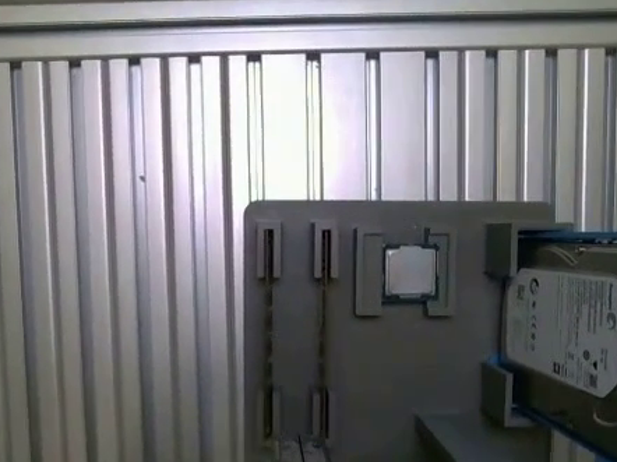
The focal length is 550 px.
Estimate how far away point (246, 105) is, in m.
0.366
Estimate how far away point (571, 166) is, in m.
0.368
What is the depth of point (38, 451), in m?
0.389
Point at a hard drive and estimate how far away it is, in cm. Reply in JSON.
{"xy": [603, 356], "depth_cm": 26.1}
